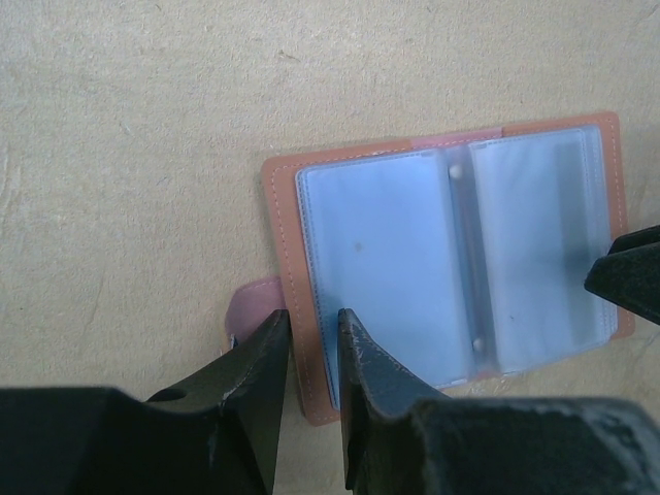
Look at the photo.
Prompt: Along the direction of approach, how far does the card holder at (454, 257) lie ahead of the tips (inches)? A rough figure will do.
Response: Around 1 inch forward.

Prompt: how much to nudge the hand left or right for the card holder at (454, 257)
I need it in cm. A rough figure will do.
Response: Best guess: 6 centimeters to the right.

